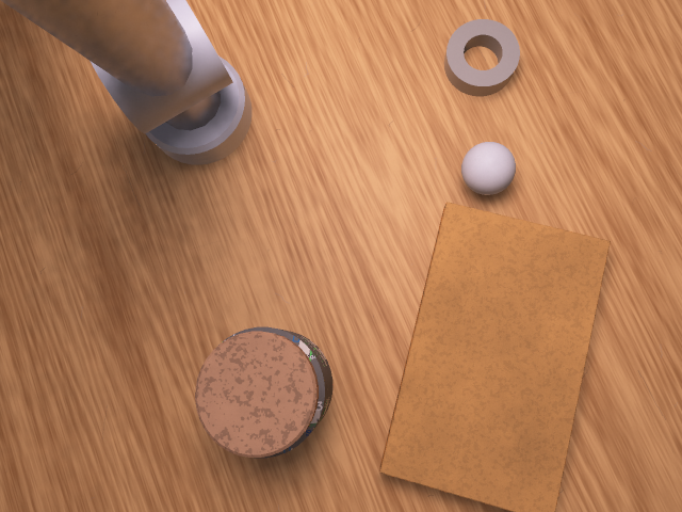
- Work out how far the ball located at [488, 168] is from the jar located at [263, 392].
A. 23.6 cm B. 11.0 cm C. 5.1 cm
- A
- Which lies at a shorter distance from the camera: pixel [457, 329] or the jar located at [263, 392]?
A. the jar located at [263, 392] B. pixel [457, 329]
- A
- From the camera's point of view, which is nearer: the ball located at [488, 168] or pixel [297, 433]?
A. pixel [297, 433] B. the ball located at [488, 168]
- A
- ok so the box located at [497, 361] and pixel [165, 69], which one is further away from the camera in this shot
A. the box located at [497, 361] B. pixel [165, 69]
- A
